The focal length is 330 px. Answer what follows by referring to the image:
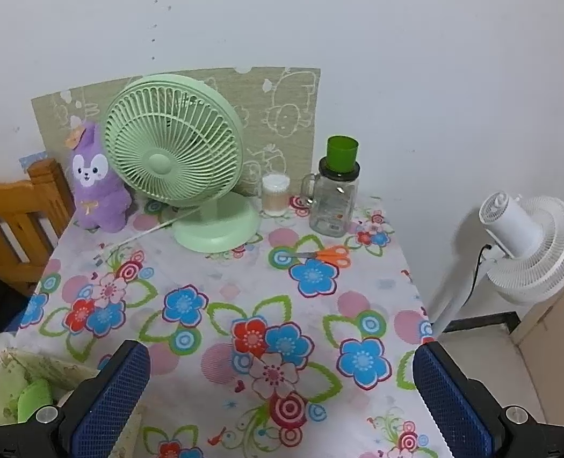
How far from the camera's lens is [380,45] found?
53.0 centimetres

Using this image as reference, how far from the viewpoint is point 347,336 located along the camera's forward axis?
0.469 metres

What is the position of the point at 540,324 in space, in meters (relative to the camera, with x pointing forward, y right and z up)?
(1.045, 1.104, -0.383)

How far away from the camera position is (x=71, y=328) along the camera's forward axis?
0.454 meters

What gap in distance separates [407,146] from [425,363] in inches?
25.98

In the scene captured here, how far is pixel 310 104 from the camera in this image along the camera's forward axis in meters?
0.608

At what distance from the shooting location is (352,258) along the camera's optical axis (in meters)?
0.593

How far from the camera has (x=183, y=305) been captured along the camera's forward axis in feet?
1.654

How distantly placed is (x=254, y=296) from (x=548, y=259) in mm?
646

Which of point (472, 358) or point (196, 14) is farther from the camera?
point (472, 358)

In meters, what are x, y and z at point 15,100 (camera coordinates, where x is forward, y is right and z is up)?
(0.505, -0.574, 0.294)

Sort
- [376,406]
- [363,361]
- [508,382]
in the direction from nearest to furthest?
1. [376,406]
2. [363,361]
3. [508,382]

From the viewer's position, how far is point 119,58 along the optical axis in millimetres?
505

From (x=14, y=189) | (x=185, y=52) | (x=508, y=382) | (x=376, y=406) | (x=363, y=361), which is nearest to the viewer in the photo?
(x=376, y=406)

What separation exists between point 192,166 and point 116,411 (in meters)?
0.380

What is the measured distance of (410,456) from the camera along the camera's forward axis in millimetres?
325

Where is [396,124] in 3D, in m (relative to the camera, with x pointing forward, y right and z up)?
(0.641, 0.239, 0.221)

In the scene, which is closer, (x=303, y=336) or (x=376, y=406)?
(x=376, y=406)

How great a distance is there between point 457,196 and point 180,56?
72.0 centimetres

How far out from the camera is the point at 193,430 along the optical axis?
0.353 metres

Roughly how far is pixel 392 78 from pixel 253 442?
653 millimetres

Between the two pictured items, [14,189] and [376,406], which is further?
[14,189]

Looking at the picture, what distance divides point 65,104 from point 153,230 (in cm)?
33.5
